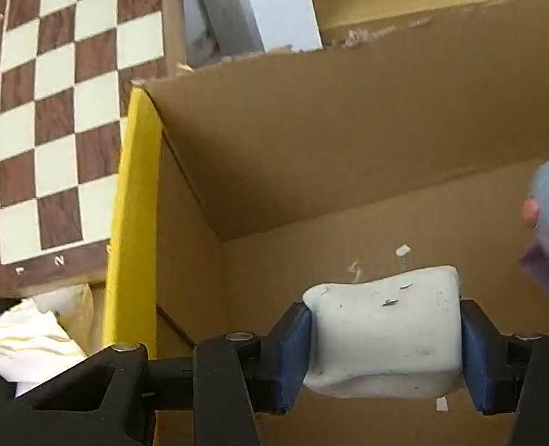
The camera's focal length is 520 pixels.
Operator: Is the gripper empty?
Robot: No, it is holding something.
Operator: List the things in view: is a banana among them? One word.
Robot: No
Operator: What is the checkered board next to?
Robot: The cardboard box.
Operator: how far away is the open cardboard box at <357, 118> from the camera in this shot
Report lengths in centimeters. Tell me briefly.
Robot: It's 24.5 cm away.
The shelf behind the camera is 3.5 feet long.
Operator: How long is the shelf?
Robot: 3.5 feet
